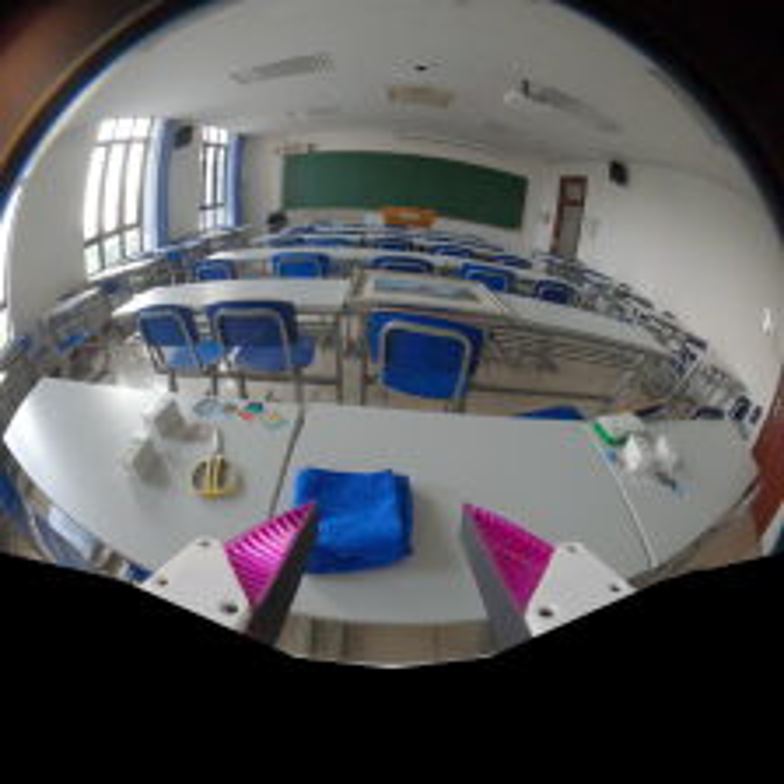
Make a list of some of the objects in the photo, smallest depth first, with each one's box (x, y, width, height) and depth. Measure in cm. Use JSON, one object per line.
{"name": "blue folded towel", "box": [294, 469, 119, 105], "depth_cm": 34.8}
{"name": "yellow scissors", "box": [192, 430, 46, 67], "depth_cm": 39.9}
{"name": "small white box", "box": [140, 396, 46, 42], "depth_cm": 46.2}
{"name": "blue chair", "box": [371, 312, 112, 101], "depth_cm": 104.7}
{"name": "blue chair", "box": [136, 304, 84, 92], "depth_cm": 105.8}
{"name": "blue chair", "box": [206, 301, 112, 101], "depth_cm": 110.3}
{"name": "framed picture", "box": [346, 270, 162, 45], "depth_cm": 121.6}
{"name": "blue chair", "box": [371, 256, 63, 20], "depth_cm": 175.6}
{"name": "blue chair", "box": [273, 252, 56, 28], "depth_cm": 186.6}
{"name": "blue chair", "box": [532, 280, 42, 24], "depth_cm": 190.1}
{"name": "blue chair", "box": [462, 262, 56, 32], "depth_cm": 191.2}
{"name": "green chalkboard", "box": [284, 150, 244, 78], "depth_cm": 558.1}
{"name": "brown door", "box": [550, 178, 38, 81], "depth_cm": 562.6}

